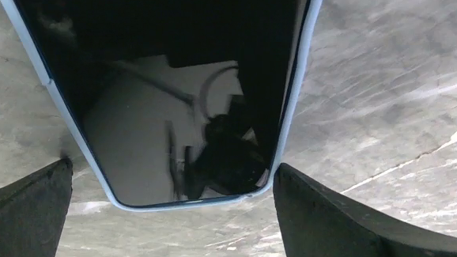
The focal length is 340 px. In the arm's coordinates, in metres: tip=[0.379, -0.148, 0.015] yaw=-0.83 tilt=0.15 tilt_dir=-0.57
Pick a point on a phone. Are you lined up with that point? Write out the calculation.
Phone: at (163, 20)
Where the gripper would land: (172, 166)
Error right in the picture ≈ -0.001 m
Error up in the picture ≈ 0.074 m
Picture right, in the arm's axes = (cos(yaw), sin(yaw)) = (cos(-0.83), sin(-0.83)) = (0.675, -0.738)
Picture up, in the arm's axes = (-sin(yaw), cos(yaw)) = (0.738, 0.675)
Move = error right × picture right + error up × picture up = -0.001 × (0.675, -0.738) + 0.074 × (0.738, 0.675) = (0.054, 0.051) m
Target = tip + move = (0.379, -0.148) + (0.054, 0.051) = (0.433, -0.097) m
Length of the move = √(0.054² + 0.051²) = 0.074 m
Lined up (within 0.02 m)? 0.074 ≥ 0.02, so no
